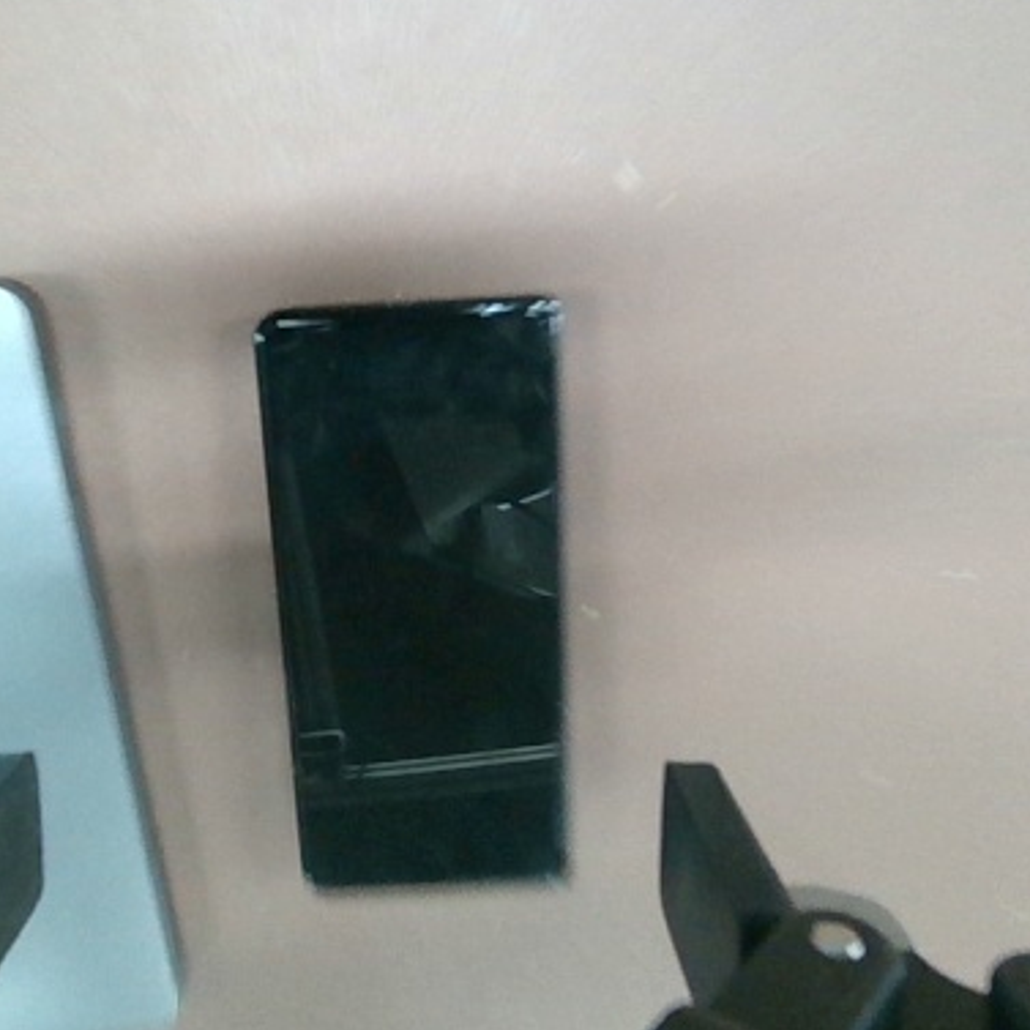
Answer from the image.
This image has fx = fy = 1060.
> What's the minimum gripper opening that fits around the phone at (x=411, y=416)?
Roughly 6.8 centimeters
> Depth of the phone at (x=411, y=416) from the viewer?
Roughly 24.4 centimeters
